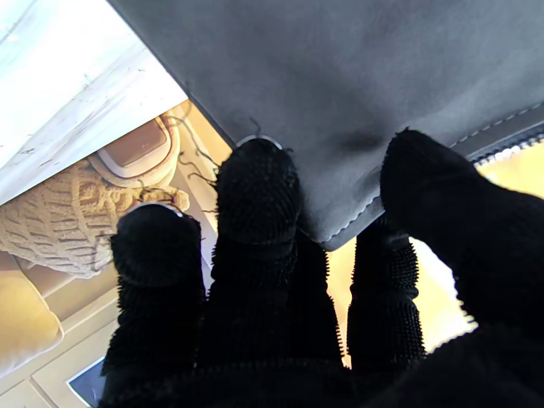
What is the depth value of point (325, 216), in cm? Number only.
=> 11.5
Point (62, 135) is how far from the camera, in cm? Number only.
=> 36.0
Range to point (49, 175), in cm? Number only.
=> 47.1
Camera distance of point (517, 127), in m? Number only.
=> 0.119
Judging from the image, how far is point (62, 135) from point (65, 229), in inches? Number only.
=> 7.0
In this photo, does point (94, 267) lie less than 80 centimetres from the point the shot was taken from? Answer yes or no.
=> Yes
